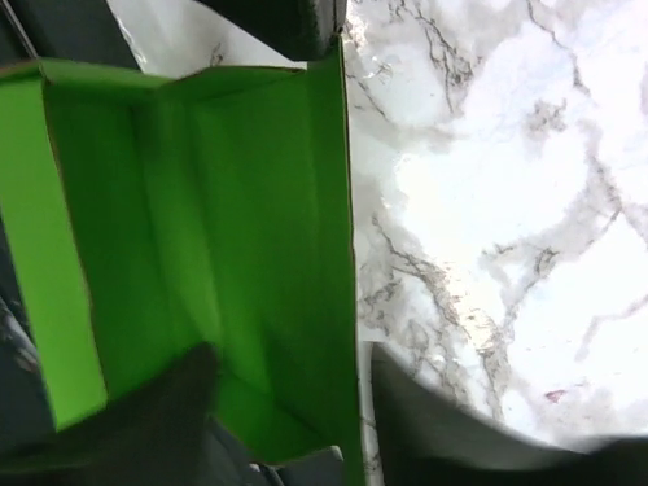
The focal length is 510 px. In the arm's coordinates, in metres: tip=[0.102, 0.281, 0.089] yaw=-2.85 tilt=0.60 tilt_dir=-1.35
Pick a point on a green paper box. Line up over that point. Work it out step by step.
Green paper box: pixel (178, 217)
Spot straight below the gripper: (286, 285)
Gap right in the picture ≈ -0.041 m
Gap up in the picture ≈ 0.034 m
Picture right, in the arm's axes = (cos(yaw), sin(yaw)) = (cos(-2.85), sin(-2.85)) = (-0.958, -0.287)
Picture up, in the arm's axes = (-sin(yaw), cos(yaw)) = (0.287, -0.958)
Move = gap right × picture right + gap up × picture up = -0.041 × (-0.958, -0.287) + 0.034 × (0.287, -0.958) = (0.049, -0.021) m
Target = tip + move = (0.102, 0.281) + (0.049, -0.021) = (0.151, 0.260) m
Distance to move = √(0.049² + (-0.021)²) = 0.053 m
Lined up already (within 0.02 m)? 0.053 ≥ 0.02, so no
